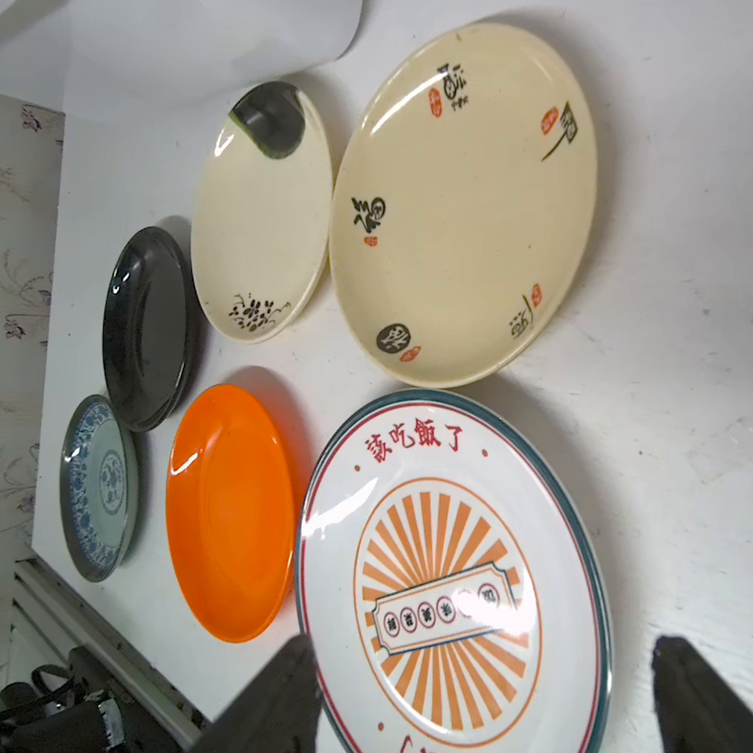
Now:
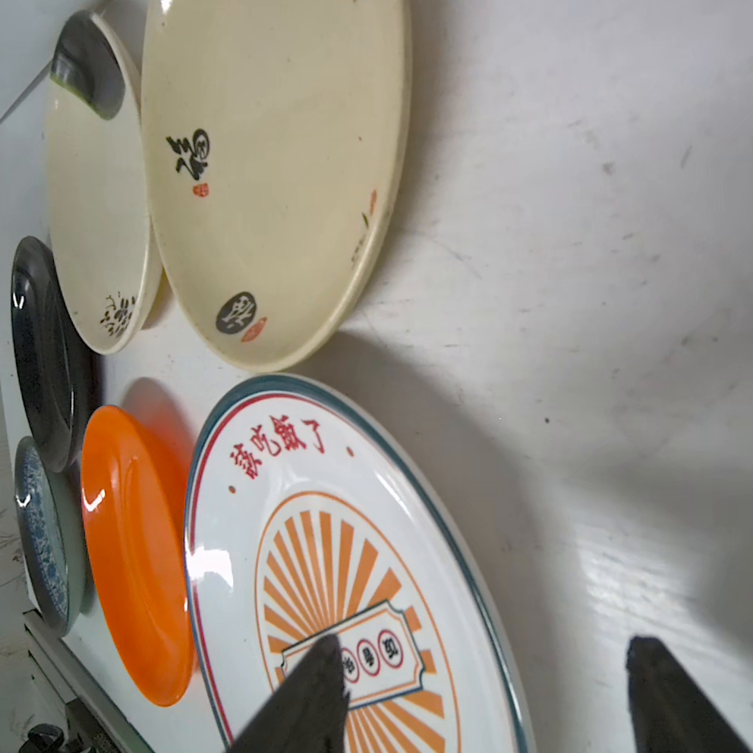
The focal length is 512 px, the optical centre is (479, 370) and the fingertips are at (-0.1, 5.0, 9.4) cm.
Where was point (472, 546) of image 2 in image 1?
[588, 528]
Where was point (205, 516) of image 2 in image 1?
[326, 485]
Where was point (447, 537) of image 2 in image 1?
[569, 520]
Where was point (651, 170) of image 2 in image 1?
[732, 320]
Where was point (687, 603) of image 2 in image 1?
[721, 575]
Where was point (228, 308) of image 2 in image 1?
[386, 333]
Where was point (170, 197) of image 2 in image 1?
[345, 241]
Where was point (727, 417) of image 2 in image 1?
out of view
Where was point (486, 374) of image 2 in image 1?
[599, 417]
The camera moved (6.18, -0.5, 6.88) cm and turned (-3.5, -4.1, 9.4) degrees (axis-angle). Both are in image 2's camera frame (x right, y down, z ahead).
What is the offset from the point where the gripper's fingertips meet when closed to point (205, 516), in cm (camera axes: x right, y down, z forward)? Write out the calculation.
Match in image 1: (326, 485)
Lens distortion: small
Corrected for the turn = (326, 485) rotated by (3.5, 4.1, -9.4) degrees = (384, 471)
Disparity in x = 384 − 205 = 179 px
Pixels from centre = 384 − 479 = -95 px
Depth = (focal length × move right − pixels from centre × move ahead) ÷ disparity = (512 × 6.18 − (-95) × 6.88) ÷ 179 = (3164.16 − (-653.6)) ÷ 179 = 3817.76 ÷ 179 = 21.3 cm
Right of the camera ≈ -11.5 cm
Down from the camera ≈ 5.7 cm
Offset = (right, down, depth) − fingertips = (-11.5, 5.7, 21.3) − (-0.1, 5.0, 9.4) = (-11.4, 0.7, 11.9) cm
Is that point where the fingertips would close? no
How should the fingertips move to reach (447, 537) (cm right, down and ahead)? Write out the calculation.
Match in image 1: (569, 520)
Lens distortion: small
Corrected for the turn = (569, 520) rotated by (3.5, 4.1, -9.4) degrees = (626, 469)
Disparity in x = 626 − 447 = 179 px
Pixels from centre = 626 − 479 = 147 px
Depth = (focal length × move right − pixels from centre × move ahead) ÷ disparity = (512 × 6.18 − 147 × 6.88) ÷ 179 = (3164.16 − 1011.36) ÷ 179 = 2152.8 ÷ 179 = 12.0 cm
Right of the camera ≈ -0.8 cm
Down from the camera ≈ 3.7 cm
Offset = (right, down, depth) − fingertips = (-0.8, 3.7, 12.0) − (-0.1, 5.0, 9.4) = (-0.7, -1.3, 2.6) cm
Is that point where the fingertips would close? no
